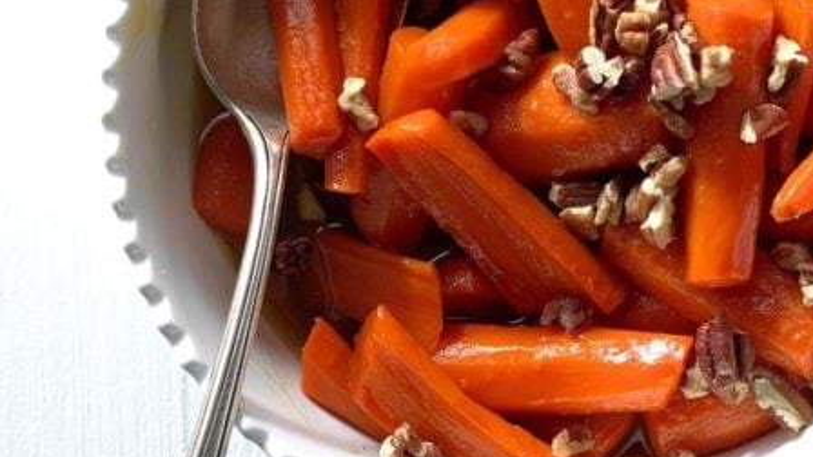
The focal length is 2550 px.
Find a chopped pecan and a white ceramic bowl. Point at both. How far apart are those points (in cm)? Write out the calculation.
Chopped pecan: pixel (724, 358), depth: about 53.8 cm
White ceramic bowl: pixel (178, 109), depth: about 55.9 cm
Difference in the image plane: about 13.0 cm
Depth difference = 55.9 - 53.8 = 2.1 cm
Distance = sqrt(difference in the image plane^2 + depth difference^2) = sqrt(13.0^2 + 2.1^2) = 13.2 cm
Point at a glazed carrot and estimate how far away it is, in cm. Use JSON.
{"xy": [721, 136], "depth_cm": 53.5}
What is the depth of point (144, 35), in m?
0.544
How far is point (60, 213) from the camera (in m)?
0.610
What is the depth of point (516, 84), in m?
0.552
